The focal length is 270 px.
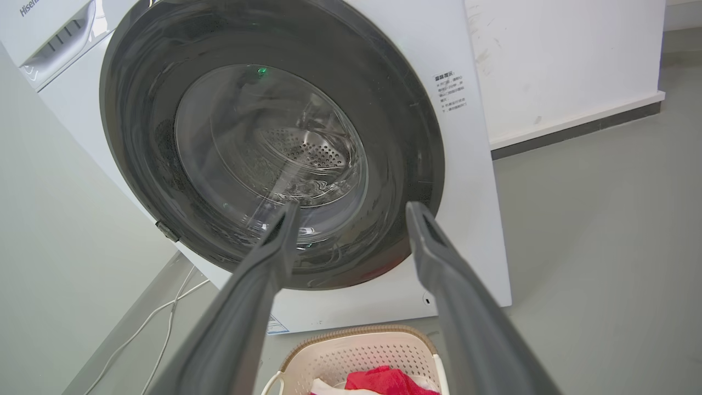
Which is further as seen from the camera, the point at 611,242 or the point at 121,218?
the point at 121,218

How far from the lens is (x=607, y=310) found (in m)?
0.49

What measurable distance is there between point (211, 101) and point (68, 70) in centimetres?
22.8

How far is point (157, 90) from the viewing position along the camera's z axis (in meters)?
0.35

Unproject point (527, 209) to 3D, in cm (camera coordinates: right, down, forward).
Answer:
(51.1, 4.4, 76.4)

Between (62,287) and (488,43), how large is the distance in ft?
5.63

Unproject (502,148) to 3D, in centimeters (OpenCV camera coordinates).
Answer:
(56.1, -16.7, 98.5)

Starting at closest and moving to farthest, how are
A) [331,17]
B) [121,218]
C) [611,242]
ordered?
[331,17]
[611,242]
[121,218]

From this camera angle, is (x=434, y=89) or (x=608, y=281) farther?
(x=608, y=281)

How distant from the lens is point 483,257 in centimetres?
48.3

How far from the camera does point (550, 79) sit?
32.84 inches

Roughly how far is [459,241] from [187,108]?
18.81 inches

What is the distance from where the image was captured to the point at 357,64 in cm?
28.4

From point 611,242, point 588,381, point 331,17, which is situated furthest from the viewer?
point 611,242

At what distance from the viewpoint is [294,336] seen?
0.75 m

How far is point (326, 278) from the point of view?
49.9cm

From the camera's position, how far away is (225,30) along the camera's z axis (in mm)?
305

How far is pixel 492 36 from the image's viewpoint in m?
0.79

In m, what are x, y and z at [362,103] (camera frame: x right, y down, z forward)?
(0.016, -0.106, 0.317)

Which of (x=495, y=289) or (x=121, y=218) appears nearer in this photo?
(x=495, y=289)

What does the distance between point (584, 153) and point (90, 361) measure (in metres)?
1.95

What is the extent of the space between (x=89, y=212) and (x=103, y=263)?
0.22 m

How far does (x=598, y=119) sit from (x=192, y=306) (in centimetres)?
164.4
